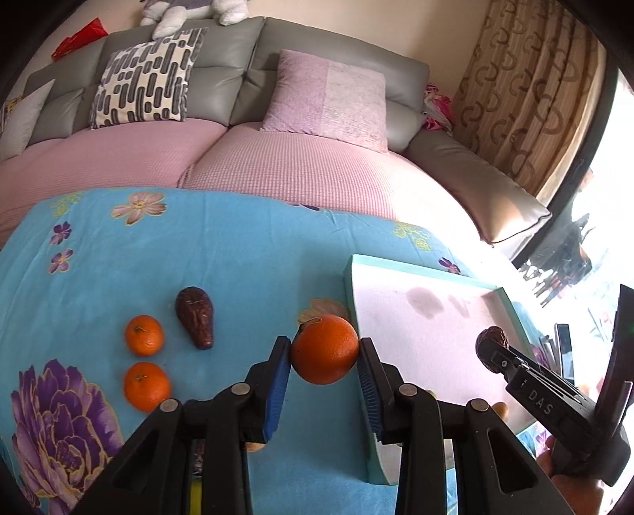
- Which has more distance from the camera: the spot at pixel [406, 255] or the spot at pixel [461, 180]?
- the spot at pixel [461, 180]
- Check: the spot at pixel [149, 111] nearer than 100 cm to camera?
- yes
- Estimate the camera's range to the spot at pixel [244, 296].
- 23.2 cm
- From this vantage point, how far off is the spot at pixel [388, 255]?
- 34.1 cm
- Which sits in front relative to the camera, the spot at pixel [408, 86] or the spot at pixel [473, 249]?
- the spot at pixel [473, 249]
